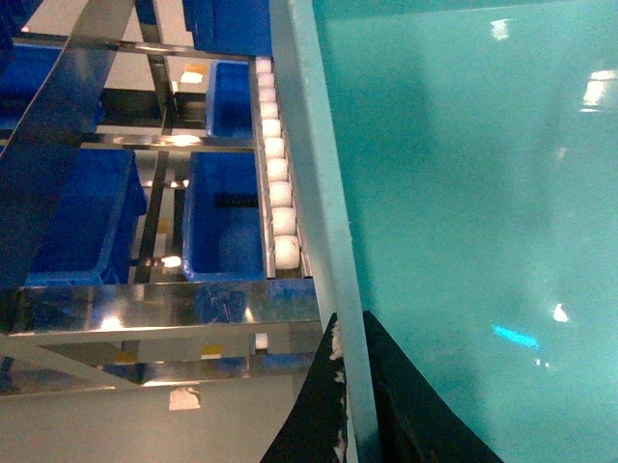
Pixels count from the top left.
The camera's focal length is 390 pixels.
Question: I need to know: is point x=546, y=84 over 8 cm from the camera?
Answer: Yep.

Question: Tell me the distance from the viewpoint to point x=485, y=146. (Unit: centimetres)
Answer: That's 17.6 cm.

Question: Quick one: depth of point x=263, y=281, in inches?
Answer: Maybe 12.6 in.

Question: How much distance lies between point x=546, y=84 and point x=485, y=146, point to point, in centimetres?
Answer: 4.4 cm

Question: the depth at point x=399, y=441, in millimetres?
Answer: I'd say 68 mm.

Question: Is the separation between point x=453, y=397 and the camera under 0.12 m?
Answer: Nope.

